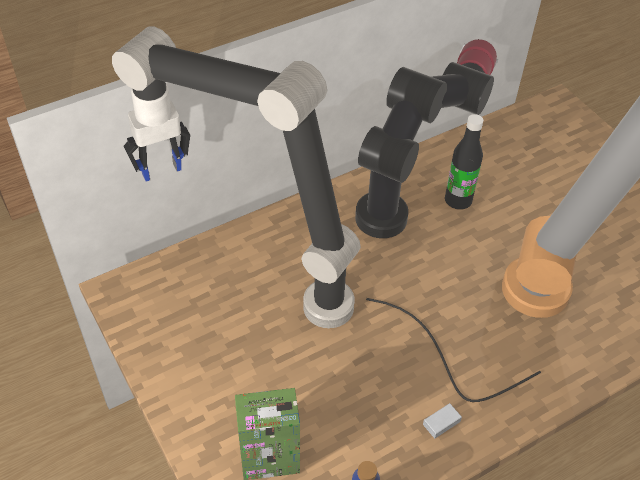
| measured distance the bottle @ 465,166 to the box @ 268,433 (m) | 0.71 |
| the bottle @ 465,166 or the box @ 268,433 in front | box |
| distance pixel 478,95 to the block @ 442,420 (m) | 0.66 |
